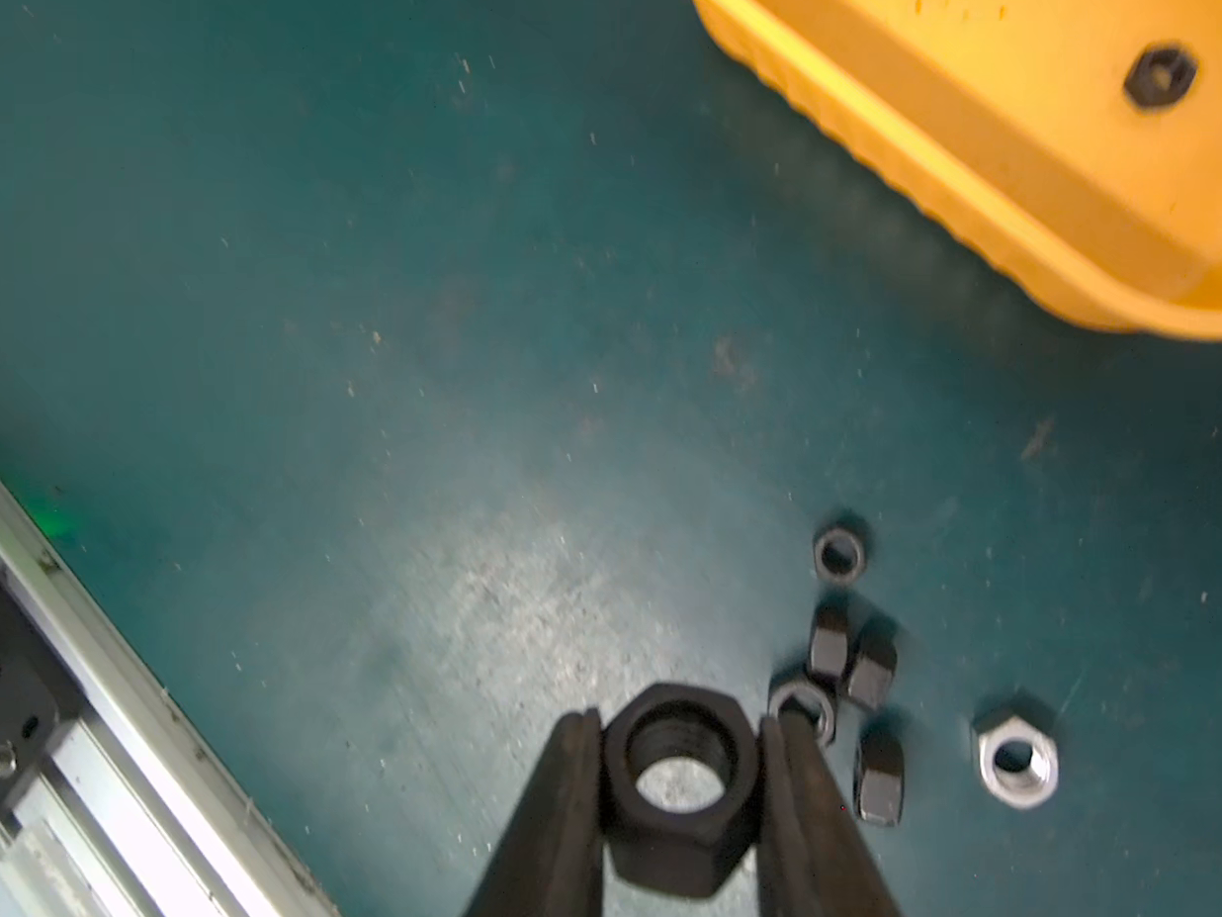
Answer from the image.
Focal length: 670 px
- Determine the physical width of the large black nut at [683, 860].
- 1.8 centimeters.
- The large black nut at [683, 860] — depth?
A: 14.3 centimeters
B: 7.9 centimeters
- B
